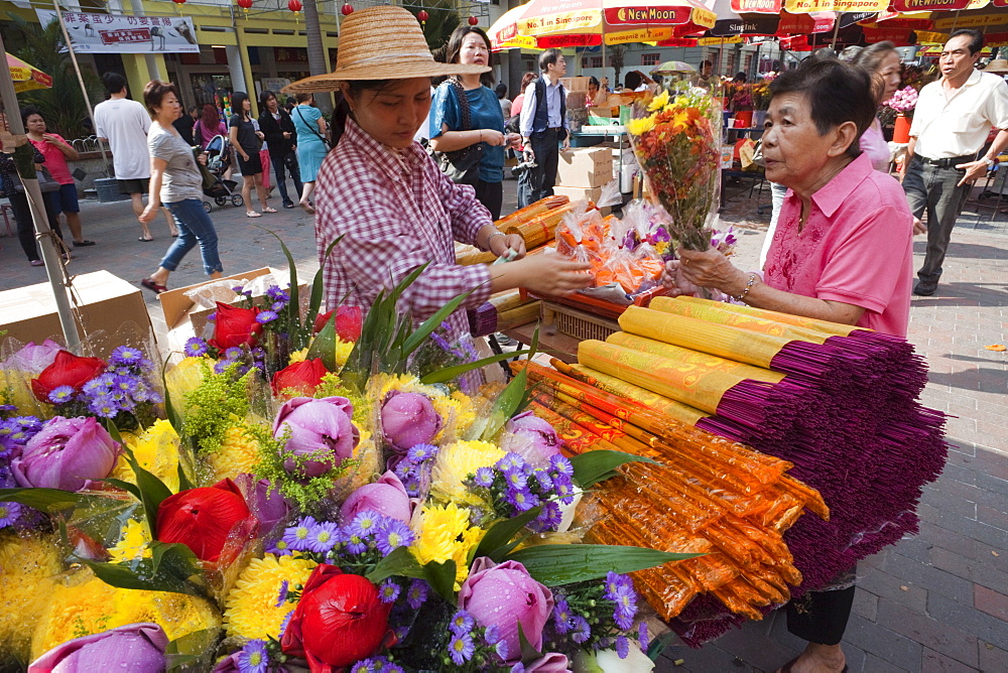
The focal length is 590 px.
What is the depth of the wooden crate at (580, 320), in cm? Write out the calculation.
Edge pixels: (541, 307), (620, 330)
Real size ≈ 36.7 cm
Size in pixels = sqrt((620 - 541)^2 + (330 - 307)^2) = 82 px
Depth = focal length * real size / size in pixels = 590 * 36.7 / 82 = 264.1 cm
